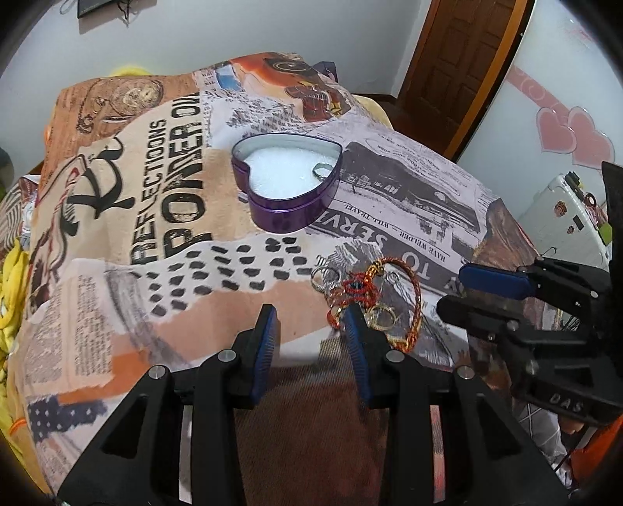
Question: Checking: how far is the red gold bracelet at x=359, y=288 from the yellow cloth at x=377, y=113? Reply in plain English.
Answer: In the real scene, the red gold bracelet at x=359, y=288 and the yellow cloth at x=377, y=113 are separated by 18.6 in, point to point.

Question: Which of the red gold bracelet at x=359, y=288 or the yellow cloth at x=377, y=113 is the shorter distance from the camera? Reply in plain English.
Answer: Comparing the red gold bracelet at x=359, y=288 with the yellow cloth at x=377, y=113, the nearer to the camera is the red gold bracelet.

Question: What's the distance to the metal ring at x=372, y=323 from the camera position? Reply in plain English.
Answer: The metal ring at x=372, y=323 is at a depth of 5.7 in.

